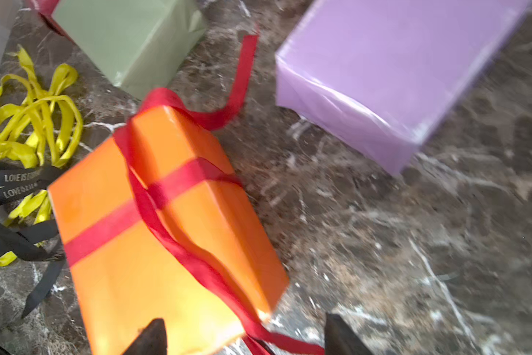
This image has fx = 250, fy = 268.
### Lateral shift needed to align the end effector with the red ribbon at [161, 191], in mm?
Left: 63 mm

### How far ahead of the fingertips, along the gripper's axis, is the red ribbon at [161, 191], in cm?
10.1 cm

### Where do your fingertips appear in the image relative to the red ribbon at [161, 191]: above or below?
Below

